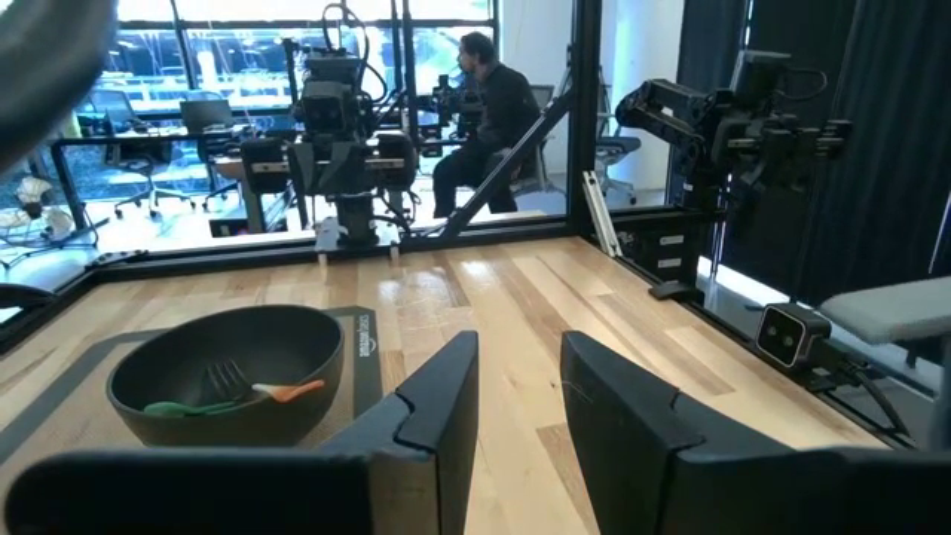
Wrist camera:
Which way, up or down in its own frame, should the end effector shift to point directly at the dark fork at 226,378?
down
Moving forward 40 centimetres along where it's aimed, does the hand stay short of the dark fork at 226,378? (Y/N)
N
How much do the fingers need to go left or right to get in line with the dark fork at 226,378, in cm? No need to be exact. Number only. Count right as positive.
-21
